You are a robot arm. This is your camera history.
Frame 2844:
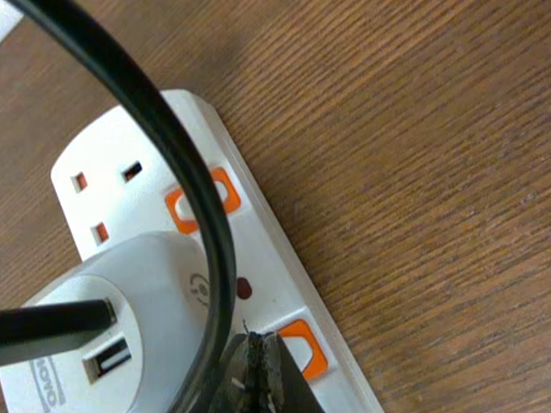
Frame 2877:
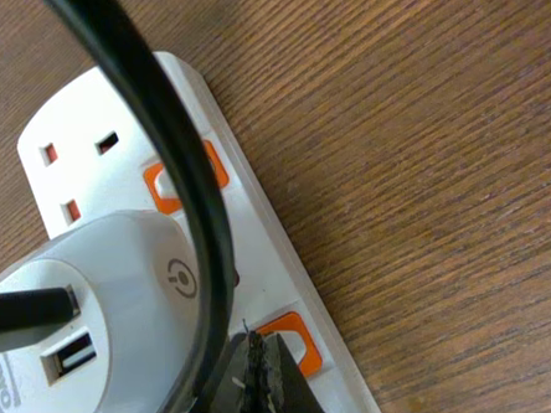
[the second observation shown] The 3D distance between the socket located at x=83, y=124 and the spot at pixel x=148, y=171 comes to 0.031m.
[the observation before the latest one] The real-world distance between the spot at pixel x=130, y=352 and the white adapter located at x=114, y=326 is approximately 0.007m.
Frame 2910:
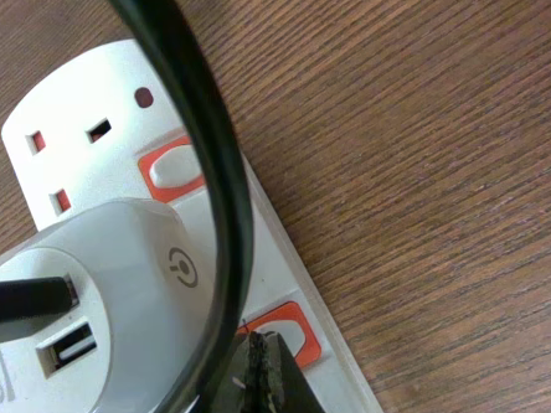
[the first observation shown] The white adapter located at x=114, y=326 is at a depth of 0.091m.
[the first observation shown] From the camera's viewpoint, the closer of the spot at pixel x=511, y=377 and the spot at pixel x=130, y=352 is the spot at pixel x=130, y=352.
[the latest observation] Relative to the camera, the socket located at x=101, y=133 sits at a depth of 0.122m.
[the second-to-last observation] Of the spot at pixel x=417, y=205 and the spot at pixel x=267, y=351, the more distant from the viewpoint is the spot at pixel x=417, y=205.
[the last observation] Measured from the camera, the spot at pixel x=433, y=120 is 0.116m away.
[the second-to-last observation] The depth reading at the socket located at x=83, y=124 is 0.125m.
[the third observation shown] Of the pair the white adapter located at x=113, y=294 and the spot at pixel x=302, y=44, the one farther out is the spot at pixel x=302, y=44.
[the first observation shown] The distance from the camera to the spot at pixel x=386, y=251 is 0.129m.
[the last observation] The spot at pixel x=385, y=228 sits 0.117m from the camera.
